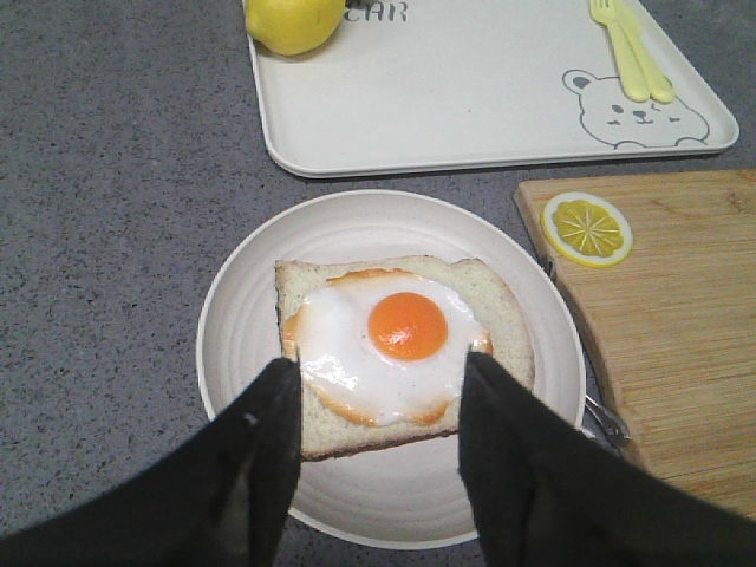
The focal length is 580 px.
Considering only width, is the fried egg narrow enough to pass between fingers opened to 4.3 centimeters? No
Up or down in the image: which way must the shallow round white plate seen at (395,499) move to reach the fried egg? Up
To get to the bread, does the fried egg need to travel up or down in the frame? Down
